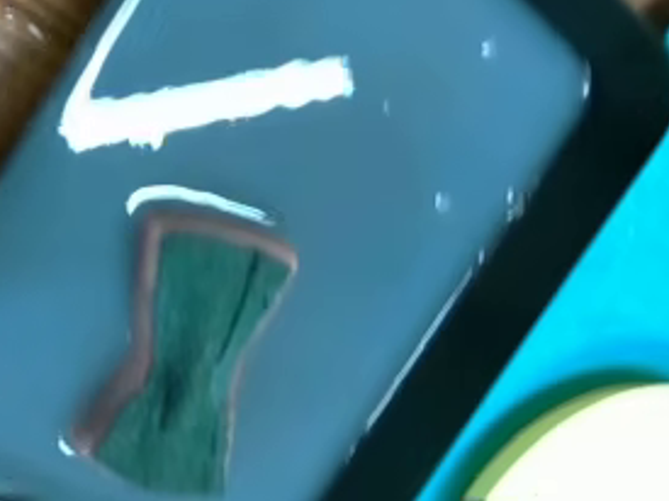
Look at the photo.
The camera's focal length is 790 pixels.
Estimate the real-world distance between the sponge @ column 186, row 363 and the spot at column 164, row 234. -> Close to 4.3 cm.
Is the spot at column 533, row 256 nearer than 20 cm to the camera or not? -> No.
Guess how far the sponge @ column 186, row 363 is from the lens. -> It's roughly 25.6 cm from the lens.
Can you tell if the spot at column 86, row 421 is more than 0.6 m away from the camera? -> No.
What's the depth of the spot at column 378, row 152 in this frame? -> It's about 28.9 cm away.
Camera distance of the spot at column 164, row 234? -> Somewhere near 25.7 cm.
